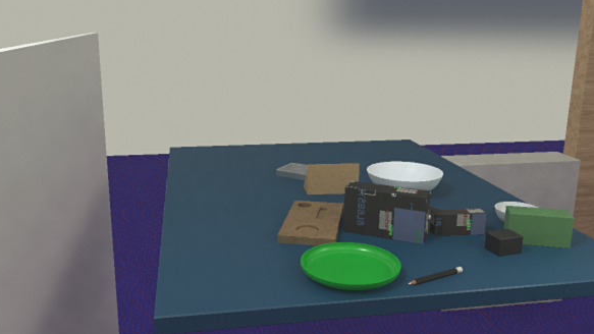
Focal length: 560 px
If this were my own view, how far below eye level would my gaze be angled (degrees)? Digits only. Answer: 15
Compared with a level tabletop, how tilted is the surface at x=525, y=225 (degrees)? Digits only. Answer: 90
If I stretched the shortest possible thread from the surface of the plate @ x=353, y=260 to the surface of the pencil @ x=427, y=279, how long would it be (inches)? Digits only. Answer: 0.8
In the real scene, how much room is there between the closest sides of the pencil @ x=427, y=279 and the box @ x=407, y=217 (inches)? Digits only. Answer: 4.7
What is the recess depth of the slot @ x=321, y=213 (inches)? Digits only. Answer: 0.2
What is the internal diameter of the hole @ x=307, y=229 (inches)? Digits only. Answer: 1.8
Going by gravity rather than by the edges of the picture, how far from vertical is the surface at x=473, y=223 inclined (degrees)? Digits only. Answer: 0
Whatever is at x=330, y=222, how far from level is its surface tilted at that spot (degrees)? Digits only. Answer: 1
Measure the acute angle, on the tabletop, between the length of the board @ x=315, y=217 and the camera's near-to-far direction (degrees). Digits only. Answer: 9
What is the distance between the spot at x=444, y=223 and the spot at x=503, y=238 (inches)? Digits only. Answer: 4.9
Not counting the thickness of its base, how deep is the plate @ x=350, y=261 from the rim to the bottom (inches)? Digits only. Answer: 0.6
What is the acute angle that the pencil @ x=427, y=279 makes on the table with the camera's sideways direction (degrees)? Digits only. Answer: 30
